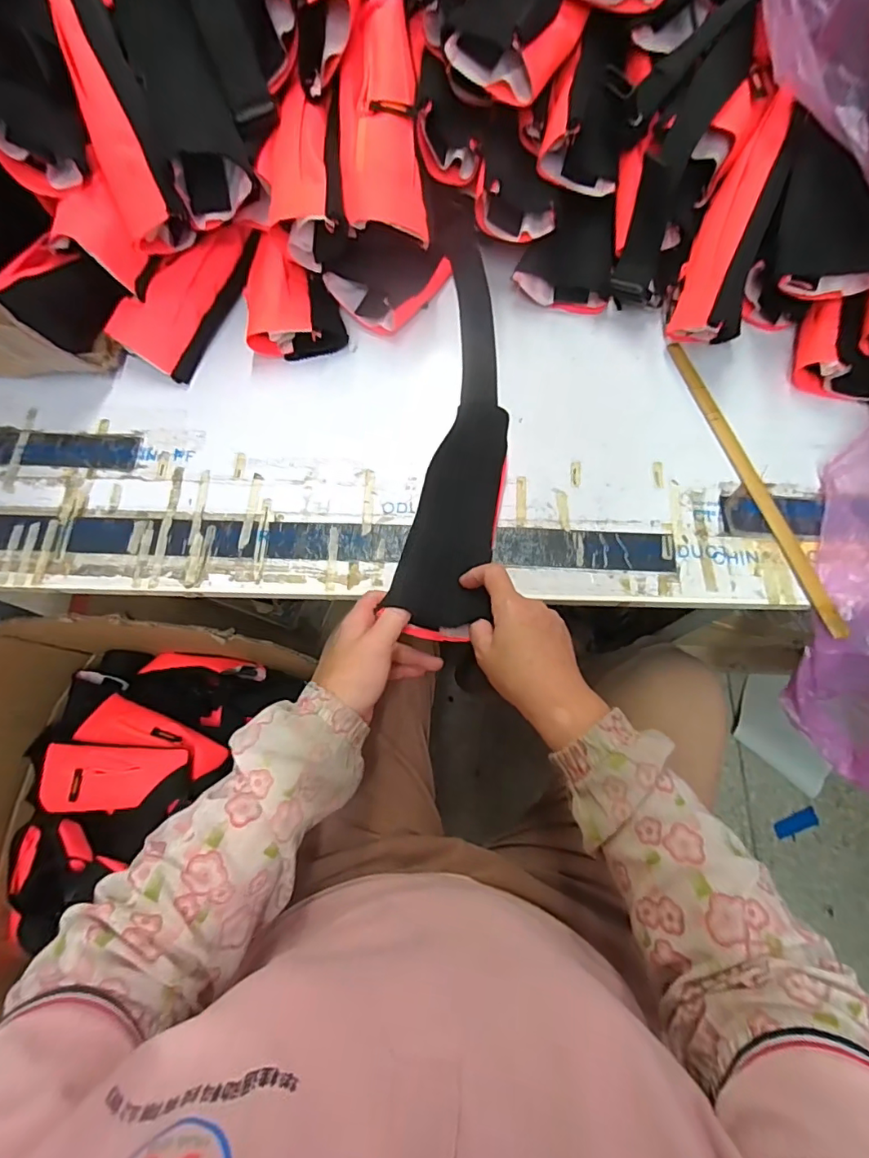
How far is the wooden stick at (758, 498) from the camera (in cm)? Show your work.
Opposite edges: (673, 341), (841, 638)
Actual size ≈ 33.7 cm
Apparent size = √((841 - 673)² + (638 - 341)²) = 341 px
Focal length ≈ 510 px
Distance = focal length · actual size / apparent size = 510 · 33.7 / 341 = 50.4 cm
